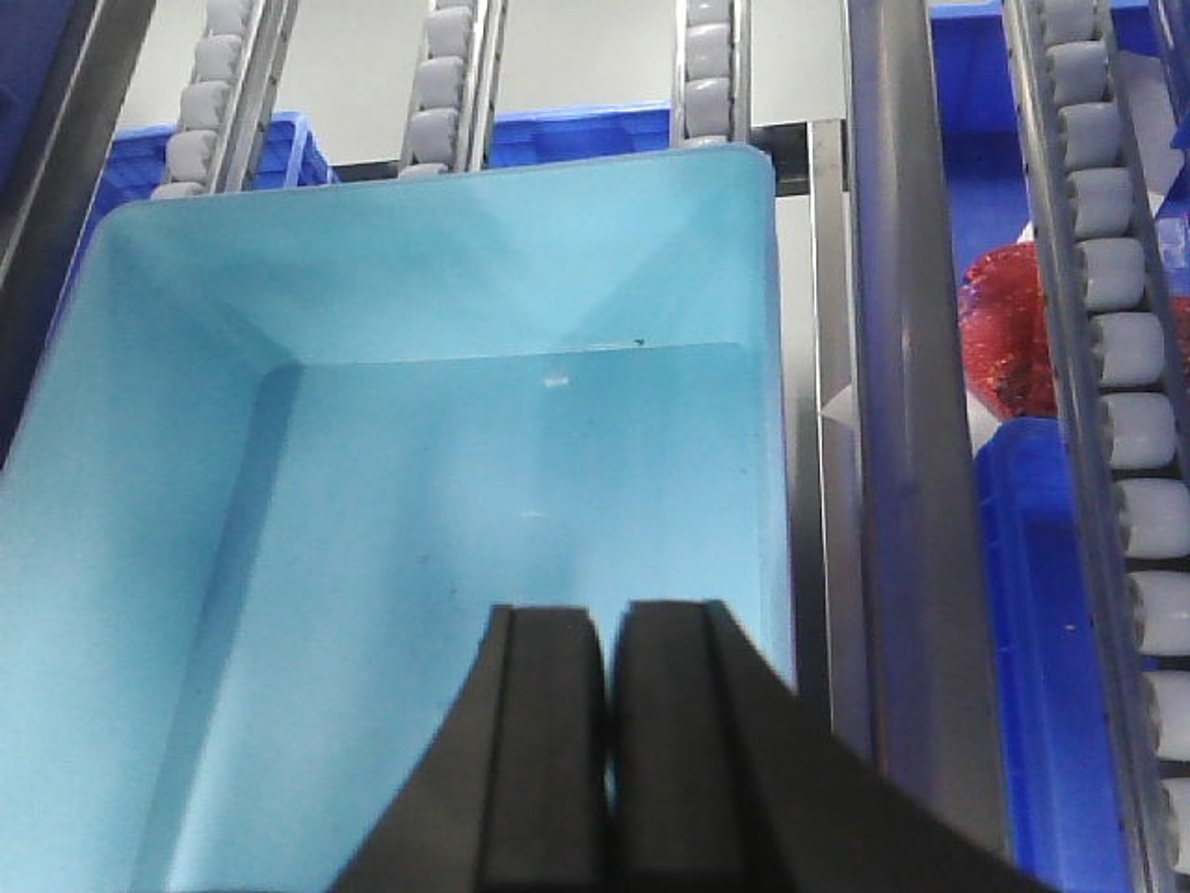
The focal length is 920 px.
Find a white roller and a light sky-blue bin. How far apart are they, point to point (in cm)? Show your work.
White roller: at (1155, 503), depth ≈ 34.2 cm
Light sky-blue bin: at (337, 419), depth ≈ 43.9 cm
Difference in the image plane ≈ 33.0 cm
Depth difference = 43.9 − 34.2 = 9.7 cm
Straight-line distance = √(difference in the image plane² + depth difference²) = √(33.0² + 9.7²) = 34.4 cm
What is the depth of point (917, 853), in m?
0.067
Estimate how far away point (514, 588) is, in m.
0.365
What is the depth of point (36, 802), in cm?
31.2
